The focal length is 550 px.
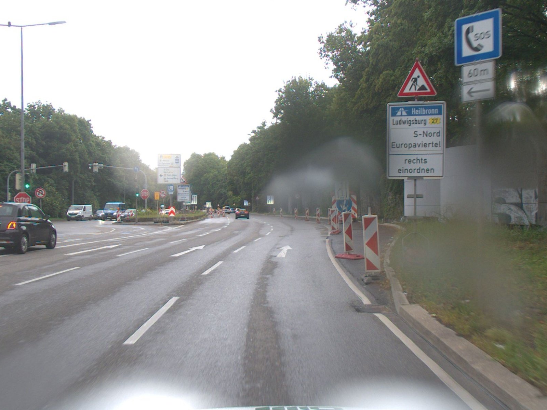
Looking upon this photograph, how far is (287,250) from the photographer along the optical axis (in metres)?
17.8

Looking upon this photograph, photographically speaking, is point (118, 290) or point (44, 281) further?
point (44, 281)

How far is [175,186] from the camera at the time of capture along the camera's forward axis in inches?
1998

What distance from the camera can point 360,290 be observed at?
9567mm

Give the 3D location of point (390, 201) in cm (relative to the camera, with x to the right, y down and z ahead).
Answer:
(1004, -26, 4719)

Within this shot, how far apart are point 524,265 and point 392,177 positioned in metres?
4.71

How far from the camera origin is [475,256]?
12078mm

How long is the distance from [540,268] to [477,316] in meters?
4.42

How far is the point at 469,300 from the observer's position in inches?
292

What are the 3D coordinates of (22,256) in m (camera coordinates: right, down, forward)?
(-7.00, 1.37, 15.38)

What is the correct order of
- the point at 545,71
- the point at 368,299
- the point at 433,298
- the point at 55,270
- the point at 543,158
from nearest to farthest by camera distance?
1. the point at 433,298
2. the point at 368,299
3. the point at 55,270
4. the point at 545,71
5. the point at 543,158

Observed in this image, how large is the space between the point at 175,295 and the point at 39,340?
119 inches

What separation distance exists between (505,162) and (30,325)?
26737 mm

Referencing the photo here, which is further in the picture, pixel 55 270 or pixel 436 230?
pixel 436 230

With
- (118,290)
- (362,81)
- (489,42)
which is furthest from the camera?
(362,81)

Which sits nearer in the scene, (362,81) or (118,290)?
(118,290)

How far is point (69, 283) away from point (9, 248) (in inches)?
245

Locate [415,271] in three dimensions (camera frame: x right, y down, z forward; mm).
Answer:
(2684, 1205, 10459)

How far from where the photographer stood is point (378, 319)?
7.25 meters

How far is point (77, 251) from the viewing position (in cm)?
1715

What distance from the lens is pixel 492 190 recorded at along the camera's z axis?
2890cm

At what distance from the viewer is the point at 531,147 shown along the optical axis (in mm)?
27621

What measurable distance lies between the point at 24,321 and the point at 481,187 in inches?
1012
